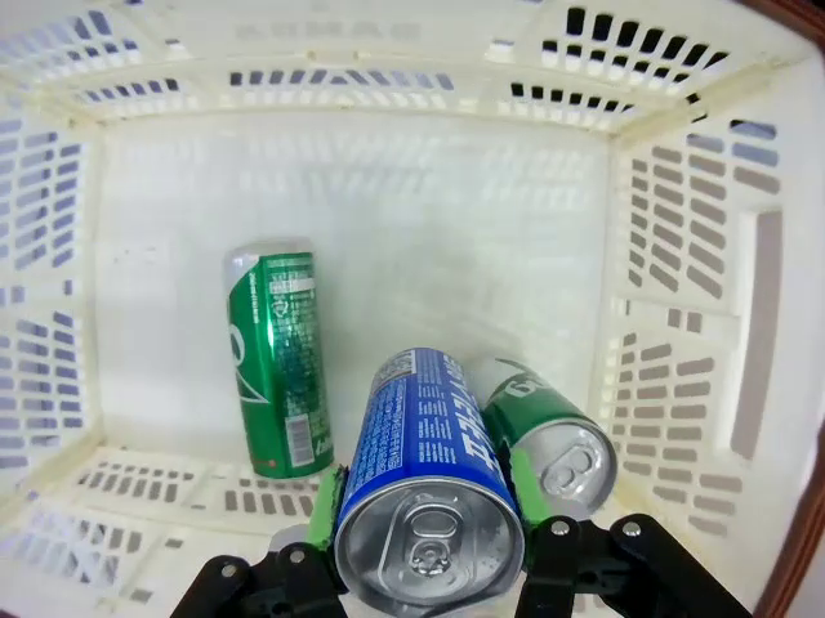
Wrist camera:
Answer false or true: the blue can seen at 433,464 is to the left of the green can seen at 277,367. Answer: False
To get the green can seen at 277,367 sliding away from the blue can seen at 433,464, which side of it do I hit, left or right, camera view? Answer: Right
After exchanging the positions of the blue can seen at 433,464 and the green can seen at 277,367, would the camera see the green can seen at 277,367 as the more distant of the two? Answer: No
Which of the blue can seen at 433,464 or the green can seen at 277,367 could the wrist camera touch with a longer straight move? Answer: The green can
